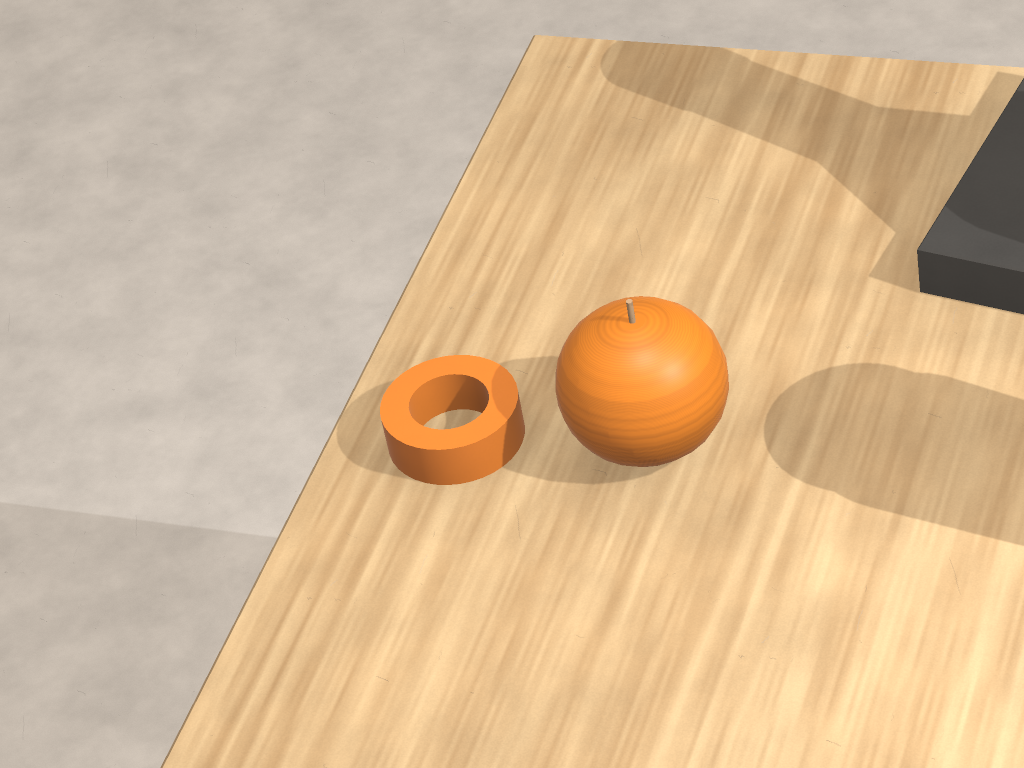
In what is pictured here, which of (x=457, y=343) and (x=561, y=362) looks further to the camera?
(x=457, y=343)

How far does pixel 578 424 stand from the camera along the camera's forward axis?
1.133 metres

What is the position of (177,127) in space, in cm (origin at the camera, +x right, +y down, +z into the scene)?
(-31.6, -24.3, 282.8)

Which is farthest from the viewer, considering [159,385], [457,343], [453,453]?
[159,385]

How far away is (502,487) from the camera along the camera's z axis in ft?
3.807

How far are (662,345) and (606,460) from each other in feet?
0.179

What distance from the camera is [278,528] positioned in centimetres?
239.7

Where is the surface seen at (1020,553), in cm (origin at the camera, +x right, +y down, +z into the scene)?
(18.6, 6.2, 109.4)

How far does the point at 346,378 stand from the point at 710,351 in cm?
140.8

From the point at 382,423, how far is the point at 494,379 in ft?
0.157

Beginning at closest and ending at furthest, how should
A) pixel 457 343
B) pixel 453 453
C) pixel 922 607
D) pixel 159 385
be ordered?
pixel 922 607 → pixel 453 453 → pixel 457 343 → pixel 159 385

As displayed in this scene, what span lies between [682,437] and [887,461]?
81 millimetres

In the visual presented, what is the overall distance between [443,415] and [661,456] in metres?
0.107

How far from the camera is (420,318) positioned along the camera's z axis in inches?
48.97

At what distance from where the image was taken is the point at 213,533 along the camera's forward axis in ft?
7.886

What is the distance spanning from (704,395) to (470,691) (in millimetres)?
144

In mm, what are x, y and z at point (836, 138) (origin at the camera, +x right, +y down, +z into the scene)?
(140, -106, 1293)

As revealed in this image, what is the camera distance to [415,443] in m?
1.158

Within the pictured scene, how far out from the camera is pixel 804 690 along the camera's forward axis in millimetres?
1060

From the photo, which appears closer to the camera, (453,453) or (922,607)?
(922,607)

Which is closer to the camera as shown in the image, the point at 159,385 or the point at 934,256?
the point at 934,256

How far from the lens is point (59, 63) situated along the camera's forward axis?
9.638ft

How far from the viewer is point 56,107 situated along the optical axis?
2.882 meters
